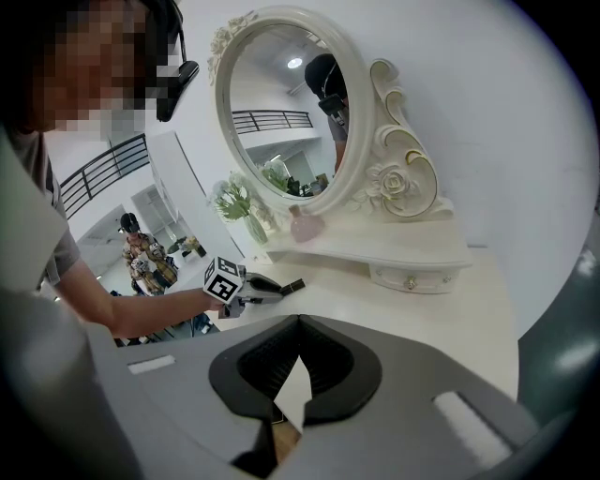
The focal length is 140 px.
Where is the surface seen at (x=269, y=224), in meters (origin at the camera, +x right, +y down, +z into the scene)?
(-0.135, -0.083, 0.605)

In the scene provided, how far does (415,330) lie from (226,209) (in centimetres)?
61.9

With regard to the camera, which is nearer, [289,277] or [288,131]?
[289,277]

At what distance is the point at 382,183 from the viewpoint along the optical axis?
257mm

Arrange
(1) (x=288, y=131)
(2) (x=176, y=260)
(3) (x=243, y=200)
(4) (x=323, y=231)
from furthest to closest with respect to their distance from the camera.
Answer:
(1) (x=288, y=131) > (2) (x=176, y=260) > (3) (x=243, y=200) > (4) (x=323, y=231)

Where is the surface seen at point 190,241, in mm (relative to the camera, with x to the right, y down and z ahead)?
(-1144, -24, 1265)

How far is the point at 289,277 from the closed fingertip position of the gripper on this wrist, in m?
0.355

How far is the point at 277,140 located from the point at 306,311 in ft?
15.133

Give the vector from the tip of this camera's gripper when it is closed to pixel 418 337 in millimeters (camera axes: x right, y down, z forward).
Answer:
(198, 98, 58)

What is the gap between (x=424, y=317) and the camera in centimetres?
18.4

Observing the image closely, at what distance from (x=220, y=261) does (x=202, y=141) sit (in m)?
0.819

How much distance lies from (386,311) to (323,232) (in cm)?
26.4

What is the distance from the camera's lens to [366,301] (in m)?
0.272

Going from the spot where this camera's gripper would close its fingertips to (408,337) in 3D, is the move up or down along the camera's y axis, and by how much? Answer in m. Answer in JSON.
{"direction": "down", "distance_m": 0.101}

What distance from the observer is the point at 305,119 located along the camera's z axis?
3663 mm

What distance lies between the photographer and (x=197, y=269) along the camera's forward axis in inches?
43.15

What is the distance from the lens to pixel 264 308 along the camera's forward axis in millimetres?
374

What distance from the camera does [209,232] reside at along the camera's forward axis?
1067mm

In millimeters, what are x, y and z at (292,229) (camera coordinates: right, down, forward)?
(-26, -45, 434)

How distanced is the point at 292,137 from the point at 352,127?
15.433ft

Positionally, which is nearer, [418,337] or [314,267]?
[418,337]

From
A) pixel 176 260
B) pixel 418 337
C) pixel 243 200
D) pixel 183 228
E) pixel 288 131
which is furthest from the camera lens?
pixel 288 131

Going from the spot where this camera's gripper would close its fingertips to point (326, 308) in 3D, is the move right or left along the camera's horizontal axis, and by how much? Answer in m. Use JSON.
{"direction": "right", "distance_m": 0.066}

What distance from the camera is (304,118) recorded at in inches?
143.32

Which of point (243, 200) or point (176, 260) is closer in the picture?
point (243, 200)

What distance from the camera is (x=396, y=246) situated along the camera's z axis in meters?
0.238

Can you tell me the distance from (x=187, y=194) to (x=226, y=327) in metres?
1.090
